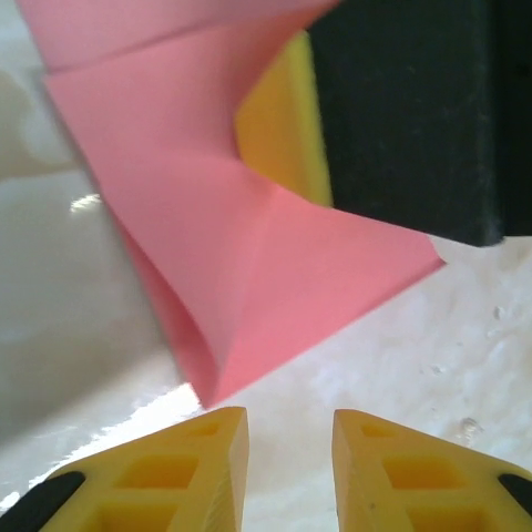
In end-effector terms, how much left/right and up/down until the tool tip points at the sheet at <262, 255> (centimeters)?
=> left 0.9 centimetres; up 1.8 centimetres
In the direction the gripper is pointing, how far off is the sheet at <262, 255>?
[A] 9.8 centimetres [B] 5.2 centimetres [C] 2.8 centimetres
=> B
